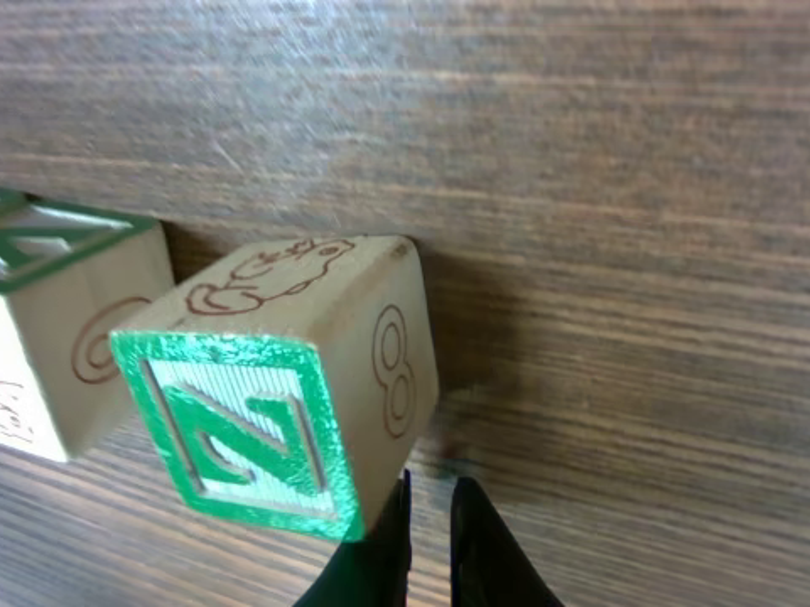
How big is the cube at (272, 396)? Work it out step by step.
Actual size ≈ 4.0 cm
Endpoints: (144, 415), (436, 373)
Size in the image = √((436 − 144)² + (415 − 373)²) = 295 px
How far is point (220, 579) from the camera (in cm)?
14.5
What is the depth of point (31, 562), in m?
0.18
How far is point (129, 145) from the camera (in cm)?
8.8
